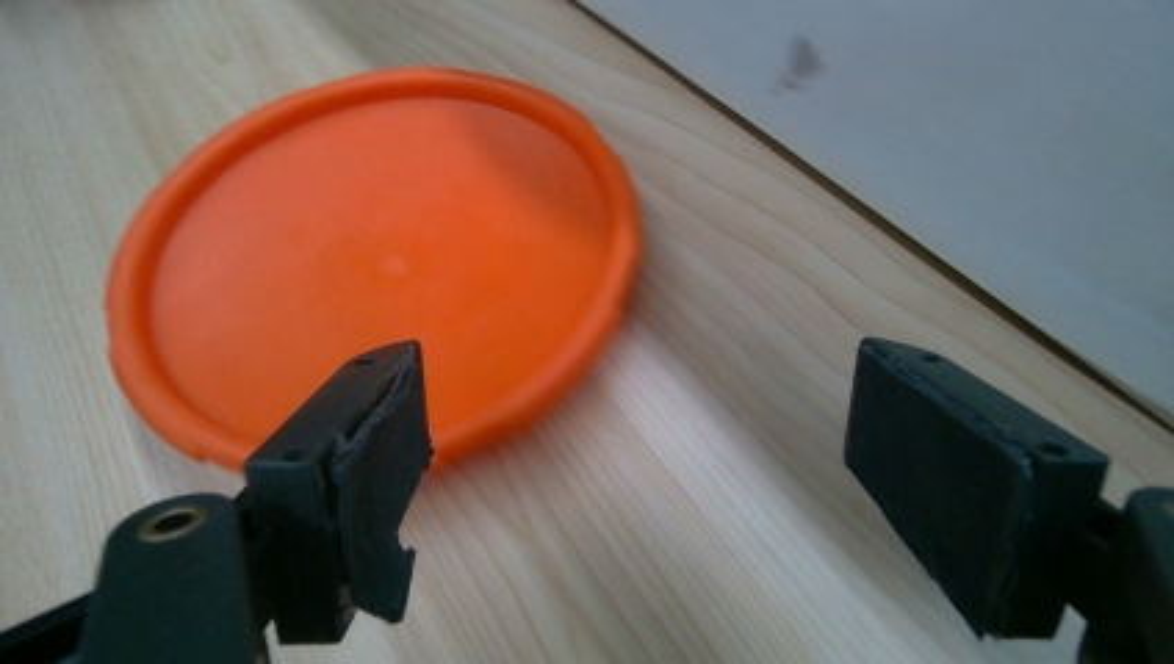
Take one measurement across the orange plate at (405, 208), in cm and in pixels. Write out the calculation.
Actual span ≈ 15.8 cm
Edges: (111, 271), (634, 264)
Span in pixels = sqrt((634 - 111)^2 + (271 - 264)^2) = 523 px
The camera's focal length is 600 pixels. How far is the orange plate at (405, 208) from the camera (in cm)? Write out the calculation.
Depth = focal length * actual span / span in pixels = 600 * 15.8 / 523 = 18.1 cm
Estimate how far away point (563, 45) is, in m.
0.246
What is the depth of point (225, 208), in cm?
19.8
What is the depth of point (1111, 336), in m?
0.145
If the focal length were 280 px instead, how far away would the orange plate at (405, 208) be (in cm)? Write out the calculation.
Depth = focal length * actual span / span in pixels = 280 * 15.8 / 523 = 8.5 cm
